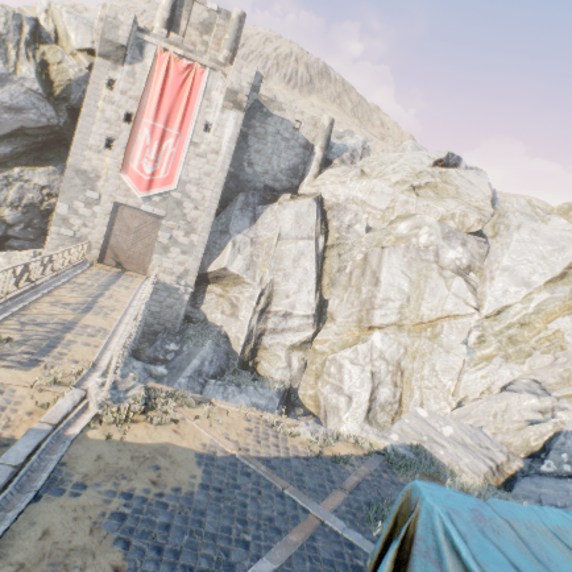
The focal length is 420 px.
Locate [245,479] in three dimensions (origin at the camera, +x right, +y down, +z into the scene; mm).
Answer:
(-806, 3920, 8786)

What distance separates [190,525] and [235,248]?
889 inches

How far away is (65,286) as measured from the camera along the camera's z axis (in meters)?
18.8

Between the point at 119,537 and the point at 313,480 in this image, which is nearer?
the point at 119,537

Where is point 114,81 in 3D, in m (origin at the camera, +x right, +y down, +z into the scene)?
(-10.69, -12.83, 26.17)

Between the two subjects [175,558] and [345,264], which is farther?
[345,264]

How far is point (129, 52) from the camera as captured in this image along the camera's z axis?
24.7 metres

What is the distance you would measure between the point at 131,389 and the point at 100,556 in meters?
4.85

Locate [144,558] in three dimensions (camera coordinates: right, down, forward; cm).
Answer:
(-199, 384, 617)

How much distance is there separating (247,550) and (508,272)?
64.4 feet

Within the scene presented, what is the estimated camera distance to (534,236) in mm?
22357

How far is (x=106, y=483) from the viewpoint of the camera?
746 cm

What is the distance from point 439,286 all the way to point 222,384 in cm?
1352

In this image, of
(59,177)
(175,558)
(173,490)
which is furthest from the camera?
(59,177)

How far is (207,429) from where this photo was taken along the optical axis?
1026cm

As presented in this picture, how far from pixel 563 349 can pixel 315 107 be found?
230ft

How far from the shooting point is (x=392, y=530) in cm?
409

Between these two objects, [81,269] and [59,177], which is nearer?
[81,269]

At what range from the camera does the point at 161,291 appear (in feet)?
90.9

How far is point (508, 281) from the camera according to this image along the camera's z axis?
69.7 feet

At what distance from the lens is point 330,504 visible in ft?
28.7

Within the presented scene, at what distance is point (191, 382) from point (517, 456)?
1710 cm

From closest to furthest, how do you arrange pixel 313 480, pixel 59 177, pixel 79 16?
pixel 313 480 < pixel 59 177 < pixel 79 16
